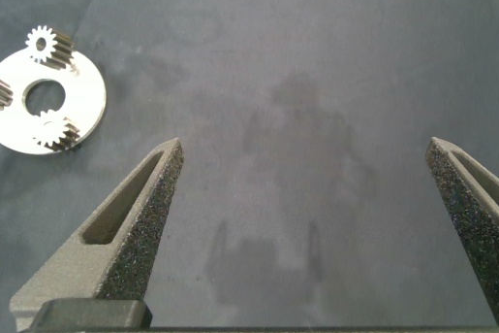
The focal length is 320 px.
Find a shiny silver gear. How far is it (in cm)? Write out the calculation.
Position in the image: (56, 137)
Opposite edges: (38, 124), (75, 142)
Size in the image = √((75 − 38)² + (142 − 124)²) = 41 px
True size ≈ 4.5 cm
Distance = focal length × true size / size in the image = 320 × 4.5 / 41 = 35.1 cm
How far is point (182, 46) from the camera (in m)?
0.410
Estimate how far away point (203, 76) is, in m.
0.405
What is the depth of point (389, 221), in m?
0.389
